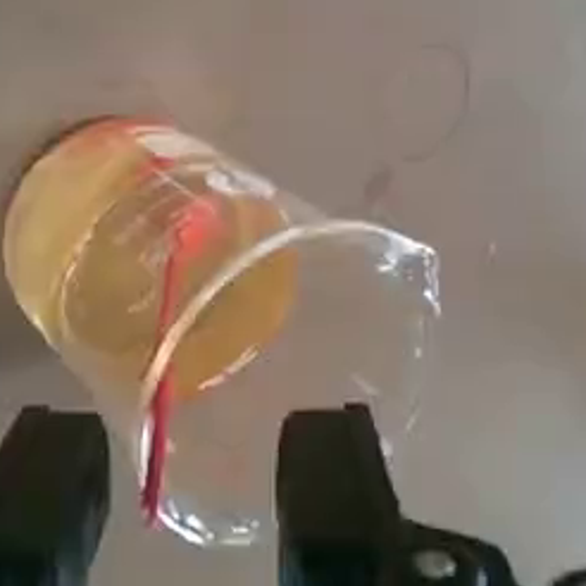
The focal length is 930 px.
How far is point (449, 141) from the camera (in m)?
0.33
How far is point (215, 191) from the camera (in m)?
0.21
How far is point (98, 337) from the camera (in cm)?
21.5
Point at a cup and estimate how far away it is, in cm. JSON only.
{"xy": [158, 313], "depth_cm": 19.2}
